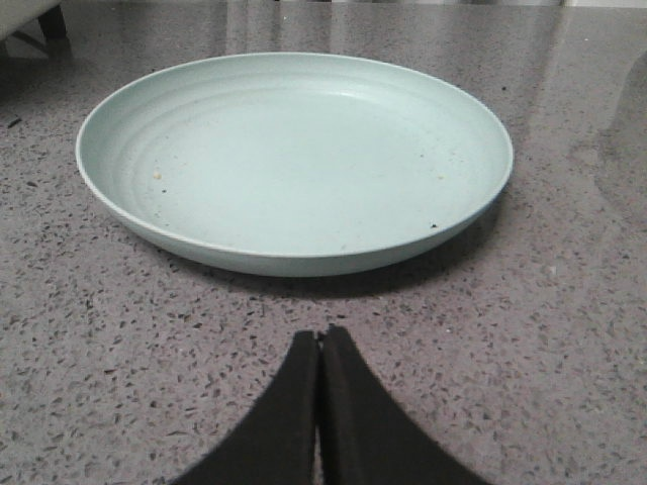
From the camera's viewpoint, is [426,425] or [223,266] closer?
[426,425]

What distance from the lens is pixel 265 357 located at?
16.5cm

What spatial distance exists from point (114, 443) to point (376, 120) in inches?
8.76

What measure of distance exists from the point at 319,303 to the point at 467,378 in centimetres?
5.7

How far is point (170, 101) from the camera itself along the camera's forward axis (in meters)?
0.28

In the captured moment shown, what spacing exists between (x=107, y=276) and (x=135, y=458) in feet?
0.25

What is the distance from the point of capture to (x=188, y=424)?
14.5 cm

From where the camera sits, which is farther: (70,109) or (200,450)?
(70,109)

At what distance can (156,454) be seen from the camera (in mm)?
138

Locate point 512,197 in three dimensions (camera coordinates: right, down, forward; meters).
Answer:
(0.095, -0.017, 0.248)

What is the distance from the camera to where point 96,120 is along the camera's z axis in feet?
0.78

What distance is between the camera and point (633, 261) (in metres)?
0.21

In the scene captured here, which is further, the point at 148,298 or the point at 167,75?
the point at 167,75

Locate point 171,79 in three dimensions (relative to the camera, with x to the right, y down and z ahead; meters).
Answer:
(-0.085, -0.086, 0.285)

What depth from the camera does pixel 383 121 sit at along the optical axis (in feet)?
0.98

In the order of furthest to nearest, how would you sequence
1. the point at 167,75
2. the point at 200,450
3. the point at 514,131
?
the point at 514,131
the point at 167,75
the point at 200,450

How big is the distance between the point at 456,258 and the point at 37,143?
223 mm

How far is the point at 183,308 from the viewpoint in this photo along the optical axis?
0.591 ft

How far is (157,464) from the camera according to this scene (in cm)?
13.6

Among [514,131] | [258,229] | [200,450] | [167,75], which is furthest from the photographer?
[514,131]

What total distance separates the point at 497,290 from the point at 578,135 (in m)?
0.16

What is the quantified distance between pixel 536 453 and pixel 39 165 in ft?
0.82

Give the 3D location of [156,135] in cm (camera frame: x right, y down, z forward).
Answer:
(-8.8, -5.1, 26.8)
